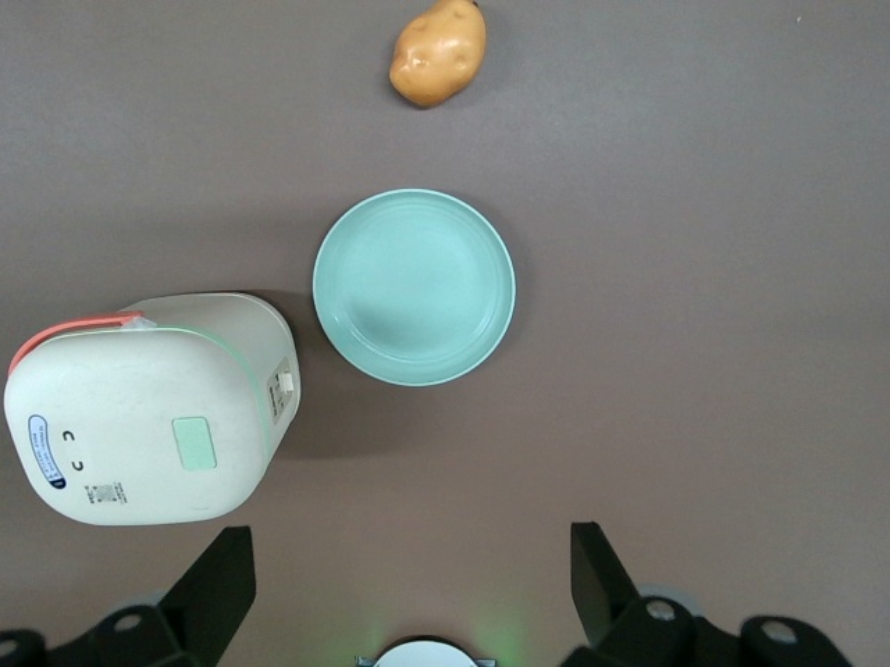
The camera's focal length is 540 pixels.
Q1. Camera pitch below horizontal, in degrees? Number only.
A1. 72

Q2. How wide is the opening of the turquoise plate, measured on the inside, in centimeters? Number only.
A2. 18.6

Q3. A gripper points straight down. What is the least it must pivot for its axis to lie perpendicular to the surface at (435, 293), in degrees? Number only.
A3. 0

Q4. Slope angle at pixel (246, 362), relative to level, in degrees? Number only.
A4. 90

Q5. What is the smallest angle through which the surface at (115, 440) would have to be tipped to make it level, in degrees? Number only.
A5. 1

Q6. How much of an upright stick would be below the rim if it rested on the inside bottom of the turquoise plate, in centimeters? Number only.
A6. 1.7

